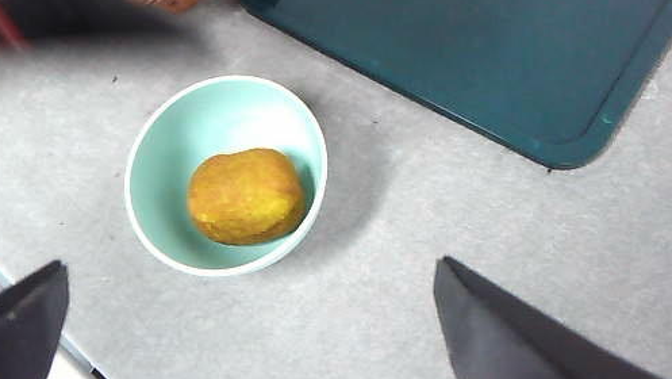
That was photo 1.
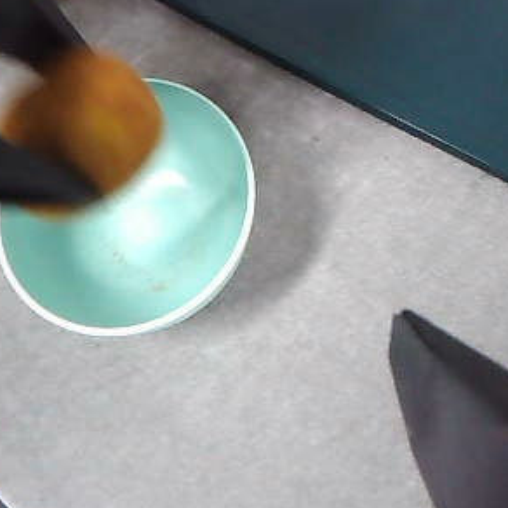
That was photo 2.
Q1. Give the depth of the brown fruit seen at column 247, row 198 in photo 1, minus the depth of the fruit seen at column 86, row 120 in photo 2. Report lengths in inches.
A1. 3.0

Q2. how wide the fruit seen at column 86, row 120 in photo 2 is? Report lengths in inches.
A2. 1.9

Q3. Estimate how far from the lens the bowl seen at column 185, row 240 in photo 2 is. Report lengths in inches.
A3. 15.3

